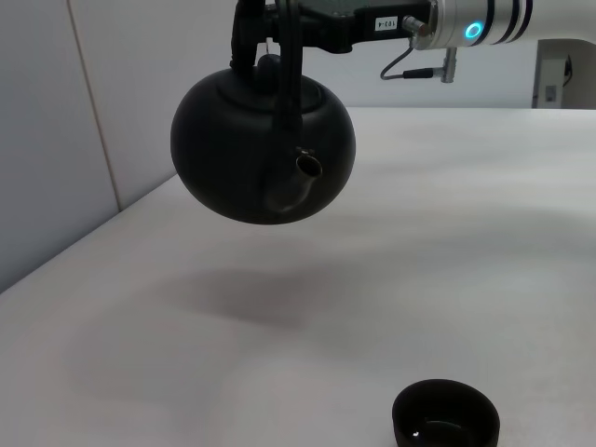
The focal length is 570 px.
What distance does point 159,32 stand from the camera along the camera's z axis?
0.661m

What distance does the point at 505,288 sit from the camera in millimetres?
430

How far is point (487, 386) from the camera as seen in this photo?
1.121ft

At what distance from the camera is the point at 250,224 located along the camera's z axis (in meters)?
0.568

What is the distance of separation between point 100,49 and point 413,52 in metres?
0.469

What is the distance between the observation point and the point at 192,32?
2.364 ft

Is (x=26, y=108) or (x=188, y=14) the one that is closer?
(x=26, y=108)

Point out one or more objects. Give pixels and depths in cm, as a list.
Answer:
- cup (445, 418): 30.7 cm
- raised teapot (263, 154): 33.9 cm

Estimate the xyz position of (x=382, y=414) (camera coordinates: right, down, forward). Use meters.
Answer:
(0.052, 0.109, 0.329)

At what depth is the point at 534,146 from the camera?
683 mm

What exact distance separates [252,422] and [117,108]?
1.317 feet

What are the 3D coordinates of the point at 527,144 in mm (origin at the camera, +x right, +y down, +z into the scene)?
(283, -98, 688)

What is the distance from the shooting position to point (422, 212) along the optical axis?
557mm

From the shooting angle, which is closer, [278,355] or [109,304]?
[278,355]

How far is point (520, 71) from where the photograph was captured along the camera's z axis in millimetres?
813

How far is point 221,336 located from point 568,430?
0.226 meters

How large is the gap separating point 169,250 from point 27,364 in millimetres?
168

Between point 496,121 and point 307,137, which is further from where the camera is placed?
point 496,121
